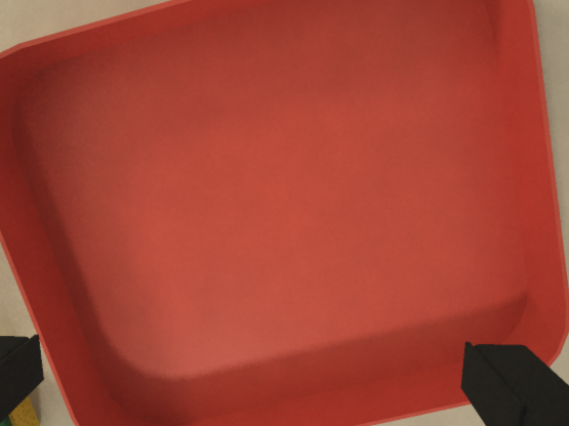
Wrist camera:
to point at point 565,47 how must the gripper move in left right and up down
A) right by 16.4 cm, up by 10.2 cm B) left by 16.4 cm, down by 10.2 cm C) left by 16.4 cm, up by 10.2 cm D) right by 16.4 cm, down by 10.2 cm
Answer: A)
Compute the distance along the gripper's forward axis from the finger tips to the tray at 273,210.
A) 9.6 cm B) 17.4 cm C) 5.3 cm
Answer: B)
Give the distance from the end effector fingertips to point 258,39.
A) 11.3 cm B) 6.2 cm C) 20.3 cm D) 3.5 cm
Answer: C)
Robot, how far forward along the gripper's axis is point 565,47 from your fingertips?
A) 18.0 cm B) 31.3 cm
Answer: A)
